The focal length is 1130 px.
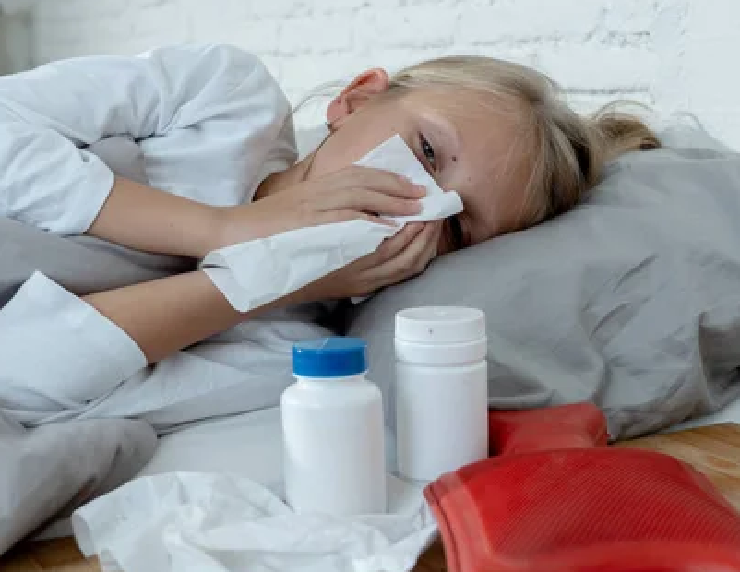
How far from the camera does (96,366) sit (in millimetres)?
899

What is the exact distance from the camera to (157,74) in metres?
1.14

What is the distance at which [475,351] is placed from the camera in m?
0.78

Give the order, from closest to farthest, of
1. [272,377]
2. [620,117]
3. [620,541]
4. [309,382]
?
[620,541]
[309,382]
[272,377]
[620,117]

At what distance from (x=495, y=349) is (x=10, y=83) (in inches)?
20.7

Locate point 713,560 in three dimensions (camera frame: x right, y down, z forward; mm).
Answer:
(184, 147, 598)

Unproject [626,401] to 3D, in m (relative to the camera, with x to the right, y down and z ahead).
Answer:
(0.22, 0.10, 0.96)

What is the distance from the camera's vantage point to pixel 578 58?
4.97ft

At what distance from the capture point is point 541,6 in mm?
1565

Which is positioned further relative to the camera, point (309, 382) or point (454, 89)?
point (454, 89)

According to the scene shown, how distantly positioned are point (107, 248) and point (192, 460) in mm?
236

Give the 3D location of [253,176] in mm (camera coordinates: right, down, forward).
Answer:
(-120, -114, 1167)

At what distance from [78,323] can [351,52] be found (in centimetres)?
124

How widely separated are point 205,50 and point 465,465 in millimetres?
636

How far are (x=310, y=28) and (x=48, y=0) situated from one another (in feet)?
5.49

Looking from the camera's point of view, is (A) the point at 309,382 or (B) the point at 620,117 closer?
(A) the point at 309,382

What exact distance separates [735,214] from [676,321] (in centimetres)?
15

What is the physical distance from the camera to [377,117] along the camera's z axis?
1.12 metres

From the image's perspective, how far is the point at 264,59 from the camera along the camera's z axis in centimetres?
234

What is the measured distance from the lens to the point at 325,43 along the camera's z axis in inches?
83.3

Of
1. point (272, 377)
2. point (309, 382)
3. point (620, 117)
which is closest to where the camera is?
point (309, 382)

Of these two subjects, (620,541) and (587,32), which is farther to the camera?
(587,32)

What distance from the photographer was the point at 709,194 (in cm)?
111
